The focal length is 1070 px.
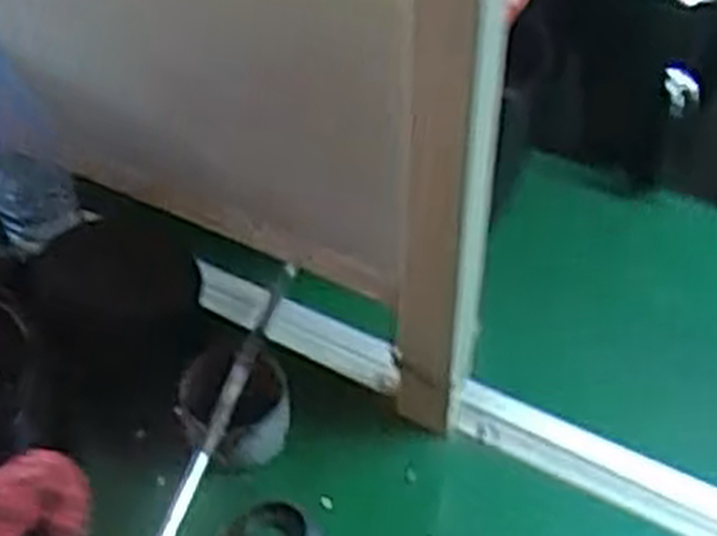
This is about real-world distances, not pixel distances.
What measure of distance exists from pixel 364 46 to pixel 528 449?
0.317 m

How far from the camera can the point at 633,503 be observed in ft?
2.382

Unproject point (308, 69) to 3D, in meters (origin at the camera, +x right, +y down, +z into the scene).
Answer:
(-0.031, -0.120, 0.644)

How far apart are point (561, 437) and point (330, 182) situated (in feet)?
0.790

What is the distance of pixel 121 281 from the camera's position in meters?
0.789

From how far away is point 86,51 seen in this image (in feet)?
2.320

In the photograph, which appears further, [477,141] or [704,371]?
[704,371]

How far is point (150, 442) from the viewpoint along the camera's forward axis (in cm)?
76.7

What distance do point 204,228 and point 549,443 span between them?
11.53 inches

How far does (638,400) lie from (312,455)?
0.340 m

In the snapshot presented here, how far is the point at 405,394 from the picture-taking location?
0.759m

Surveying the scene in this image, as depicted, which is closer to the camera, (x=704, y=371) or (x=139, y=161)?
(x=139, y=161)

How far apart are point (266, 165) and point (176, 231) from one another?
0.128 m

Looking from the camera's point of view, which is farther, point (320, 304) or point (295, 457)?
point (320, 304)

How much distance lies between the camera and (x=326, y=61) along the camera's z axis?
0.632 m

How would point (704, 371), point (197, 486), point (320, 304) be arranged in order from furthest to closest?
1. point (704, 371)
2. point (320, 304)
3. point (197, 486)

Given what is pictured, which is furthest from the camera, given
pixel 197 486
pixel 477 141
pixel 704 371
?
pixel 704 371

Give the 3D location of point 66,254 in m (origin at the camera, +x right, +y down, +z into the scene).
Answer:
(-0.210, -0.010, 0.754)

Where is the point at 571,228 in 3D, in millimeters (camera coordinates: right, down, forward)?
(176, -34, 914)

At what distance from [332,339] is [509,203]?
0.634 feet

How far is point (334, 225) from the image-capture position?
29.23 inches

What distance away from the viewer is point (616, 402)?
0.967m

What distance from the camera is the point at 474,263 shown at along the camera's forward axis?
67.7 centimetres
